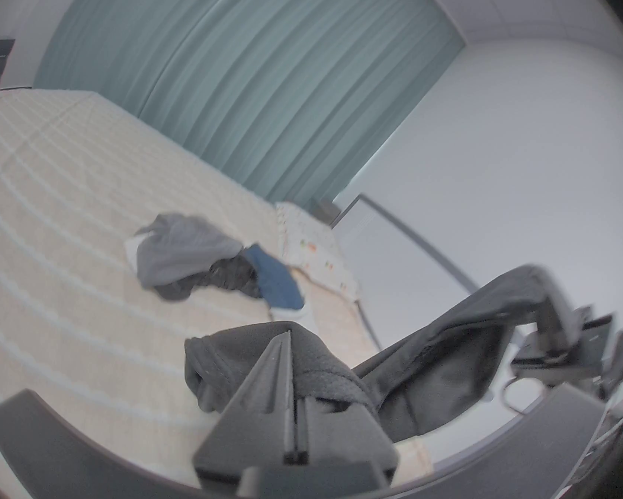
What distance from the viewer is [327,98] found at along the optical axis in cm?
119.6

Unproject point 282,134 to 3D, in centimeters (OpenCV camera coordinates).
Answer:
(-20.7, -85.5, 128.0)

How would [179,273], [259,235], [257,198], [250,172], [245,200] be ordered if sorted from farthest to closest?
[250,172], [257,198], [245,200], [259,235], [179,273]

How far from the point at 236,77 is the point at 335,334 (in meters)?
1.614

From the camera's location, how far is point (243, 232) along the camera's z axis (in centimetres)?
71.1

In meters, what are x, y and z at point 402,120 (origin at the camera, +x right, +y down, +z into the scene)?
(0.826, -1.111, 1.404)

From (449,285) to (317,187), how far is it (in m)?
1.296

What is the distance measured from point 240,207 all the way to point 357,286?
27.62 inches

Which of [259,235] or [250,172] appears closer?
[259,235]

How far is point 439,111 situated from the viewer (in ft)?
3.570

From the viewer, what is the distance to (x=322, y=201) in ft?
5.439

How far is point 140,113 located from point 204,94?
523mm

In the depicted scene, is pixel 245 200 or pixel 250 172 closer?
pixel 245 200

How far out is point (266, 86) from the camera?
1057 millimetres

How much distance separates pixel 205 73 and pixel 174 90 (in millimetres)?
252

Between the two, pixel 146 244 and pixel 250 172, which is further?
pixel 250 172

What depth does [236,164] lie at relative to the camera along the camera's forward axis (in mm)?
1313

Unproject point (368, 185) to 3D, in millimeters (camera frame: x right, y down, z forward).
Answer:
(431, -472, 1378)

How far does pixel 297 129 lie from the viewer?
4.210ft

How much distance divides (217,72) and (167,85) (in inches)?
15.10

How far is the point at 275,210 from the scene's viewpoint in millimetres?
1220

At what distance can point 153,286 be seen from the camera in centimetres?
29.0

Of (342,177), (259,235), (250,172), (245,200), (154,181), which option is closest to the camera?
(154,181)
